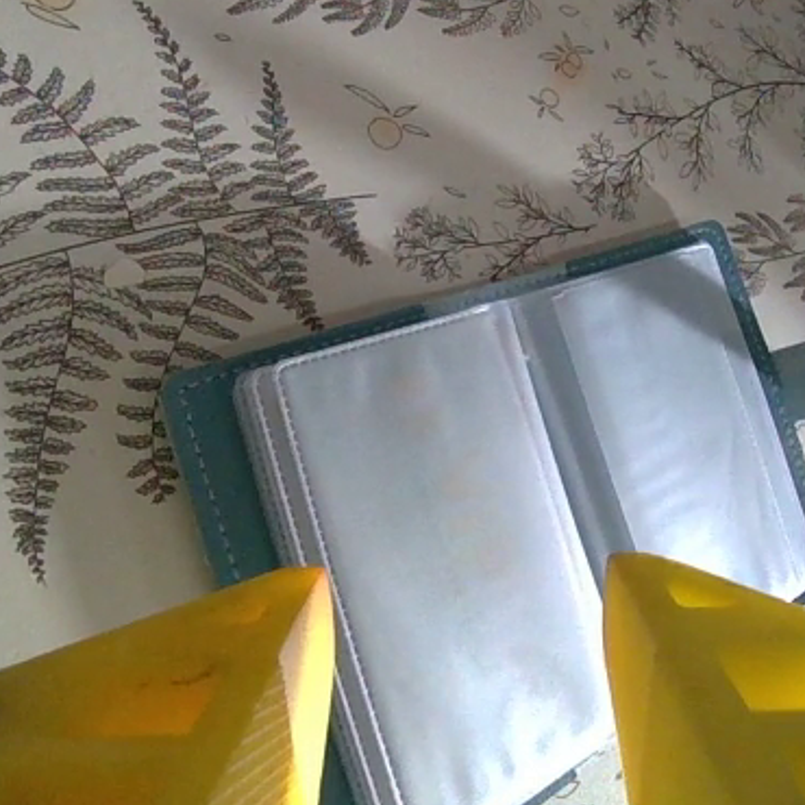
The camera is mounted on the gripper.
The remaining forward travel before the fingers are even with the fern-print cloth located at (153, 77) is 104 millimeters.
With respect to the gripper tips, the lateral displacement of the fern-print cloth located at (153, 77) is 63 millimeters left.
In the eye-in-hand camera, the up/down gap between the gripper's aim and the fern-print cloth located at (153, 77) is 36 millimeters up.
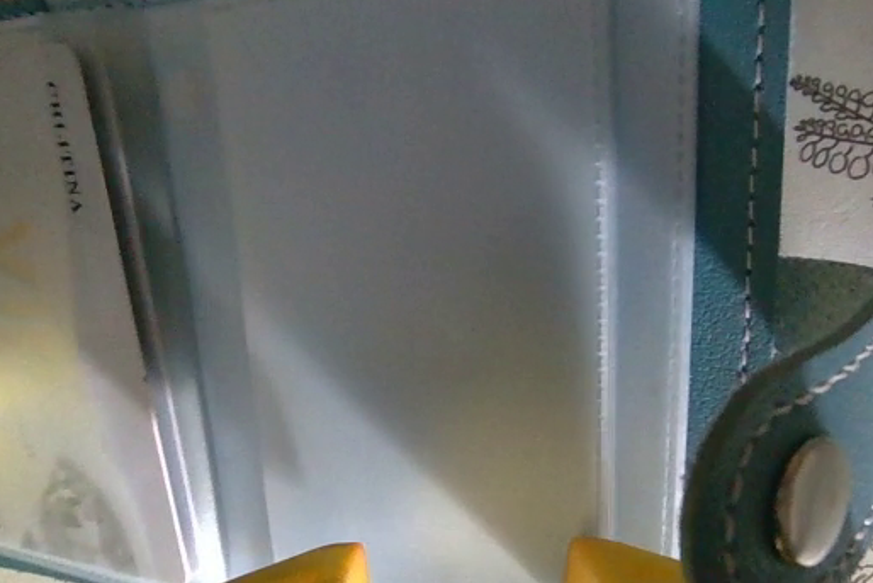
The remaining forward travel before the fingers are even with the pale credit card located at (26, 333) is 29 millimeters.
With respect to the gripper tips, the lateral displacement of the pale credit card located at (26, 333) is 74 millimeters left.
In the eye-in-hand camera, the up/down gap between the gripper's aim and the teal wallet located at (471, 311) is 37 millimeters up.
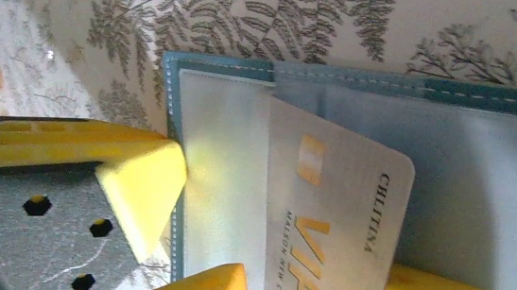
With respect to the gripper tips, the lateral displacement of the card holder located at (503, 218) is 40 millimeters right.
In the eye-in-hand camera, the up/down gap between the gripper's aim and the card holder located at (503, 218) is 25 millimeters up.
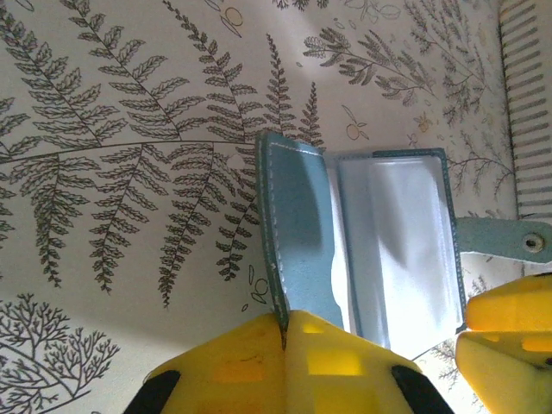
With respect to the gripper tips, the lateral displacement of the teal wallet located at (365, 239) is 36 millimeters right.
